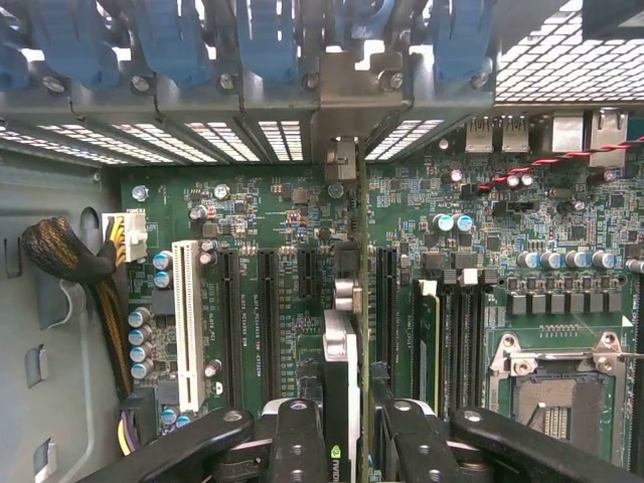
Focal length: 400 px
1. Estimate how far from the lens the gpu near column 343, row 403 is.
0.136 meters
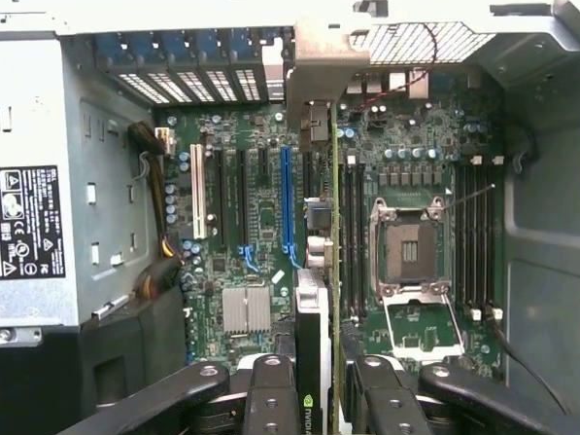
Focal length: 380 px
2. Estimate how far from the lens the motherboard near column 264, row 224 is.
0.364 meters
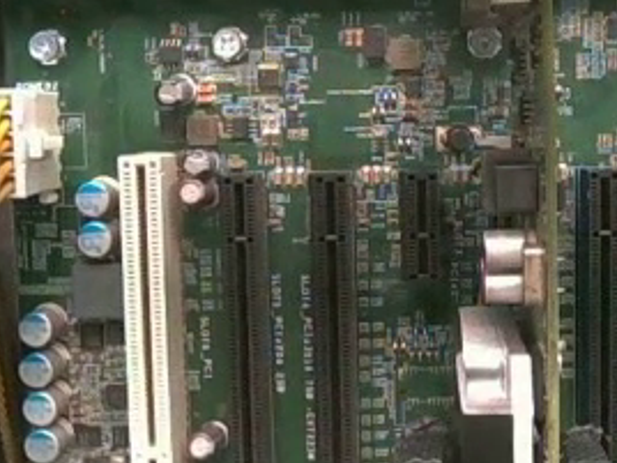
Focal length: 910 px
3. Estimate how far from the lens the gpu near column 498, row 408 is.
0.139 meters
